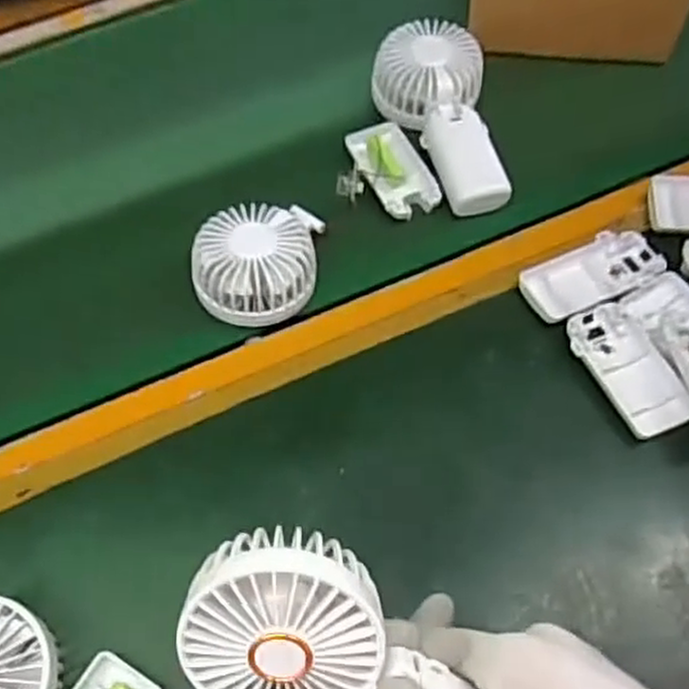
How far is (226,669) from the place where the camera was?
29.8cm

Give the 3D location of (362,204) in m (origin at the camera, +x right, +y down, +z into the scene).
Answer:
(0.011, -0.102, 0.587)

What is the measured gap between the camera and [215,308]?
51.6cm

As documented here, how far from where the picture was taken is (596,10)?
67.2 centimetres

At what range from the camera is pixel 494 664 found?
32.1cm

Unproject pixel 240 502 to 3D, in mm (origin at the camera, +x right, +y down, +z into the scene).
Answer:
(-66, 101, 445)

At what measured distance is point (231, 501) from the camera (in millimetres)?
445

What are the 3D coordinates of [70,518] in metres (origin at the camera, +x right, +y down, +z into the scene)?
(-0.176, 0.112, 0.441)

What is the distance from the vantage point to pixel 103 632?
395 mm

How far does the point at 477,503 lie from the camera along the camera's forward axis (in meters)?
0.460

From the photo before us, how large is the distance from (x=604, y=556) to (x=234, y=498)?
22.8cm

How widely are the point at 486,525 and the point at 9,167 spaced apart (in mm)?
563

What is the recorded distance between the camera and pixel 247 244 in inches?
20.16

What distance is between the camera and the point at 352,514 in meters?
0.444

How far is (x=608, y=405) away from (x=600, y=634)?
14.8 cm
